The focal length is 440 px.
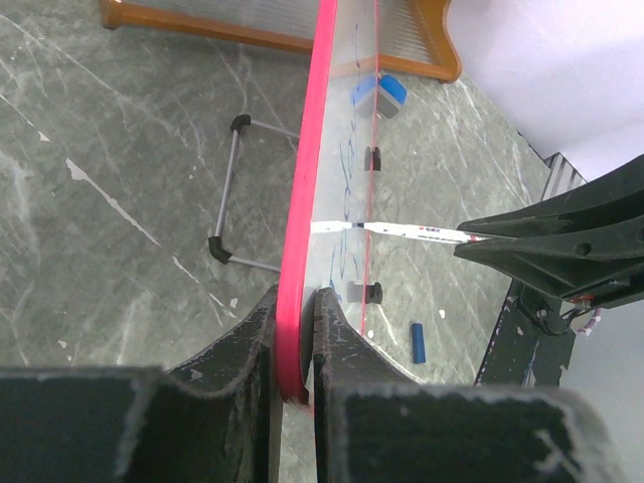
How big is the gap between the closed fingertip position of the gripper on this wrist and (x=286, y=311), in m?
0.030

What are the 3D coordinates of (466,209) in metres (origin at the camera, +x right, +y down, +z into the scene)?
(0.195, -0.043, 0.586)

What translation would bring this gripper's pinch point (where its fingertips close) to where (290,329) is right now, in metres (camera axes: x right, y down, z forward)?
(-0.002, 0.005, -0.031)

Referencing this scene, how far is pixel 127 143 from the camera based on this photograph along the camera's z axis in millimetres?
370

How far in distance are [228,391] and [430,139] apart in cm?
59.1

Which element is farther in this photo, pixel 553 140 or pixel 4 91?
pixel 553 140

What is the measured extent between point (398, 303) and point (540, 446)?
17.19 inches

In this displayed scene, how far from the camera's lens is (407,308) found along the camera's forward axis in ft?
1.522

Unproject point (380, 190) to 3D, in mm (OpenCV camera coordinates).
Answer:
(69, -60, 511)

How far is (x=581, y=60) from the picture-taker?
0.682 m

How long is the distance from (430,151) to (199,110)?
0.317 m

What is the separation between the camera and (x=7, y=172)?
1.031 ft

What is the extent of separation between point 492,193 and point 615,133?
28.3 cm

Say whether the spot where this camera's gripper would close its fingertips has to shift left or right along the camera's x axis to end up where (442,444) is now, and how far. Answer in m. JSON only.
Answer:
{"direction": "right", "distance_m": 0.016}

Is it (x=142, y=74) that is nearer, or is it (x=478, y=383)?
(x=142, y=74)

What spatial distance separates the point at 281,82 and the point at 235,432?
0.480 meters

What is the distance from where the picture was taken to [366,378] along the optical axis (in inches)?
2.99

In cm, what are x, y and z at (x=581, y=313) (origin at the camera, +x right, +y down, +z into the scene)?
(36.6, 10.2, 60.9)

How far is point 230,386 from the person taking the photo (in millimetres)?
67

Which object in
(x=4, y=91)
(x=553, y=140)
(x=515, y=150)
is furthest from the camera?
(x=553, y=140)

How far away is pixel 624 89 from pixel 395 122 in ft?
1.304

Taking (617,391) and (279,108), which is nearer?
(279,108)

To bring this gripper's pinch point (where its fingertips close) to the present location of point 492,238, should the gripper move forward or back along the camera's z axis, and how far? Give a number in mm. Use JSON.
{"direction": "forward", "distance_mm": 145}

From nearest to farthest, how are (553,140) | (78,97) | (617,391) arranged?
1. (78,97)
2. (617,391)
3. (553,140)

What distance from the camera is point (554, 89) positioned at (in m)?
0.729

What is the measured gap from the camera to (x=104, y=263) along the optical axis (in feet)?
1.065

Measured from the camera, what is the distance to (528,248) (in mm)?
271
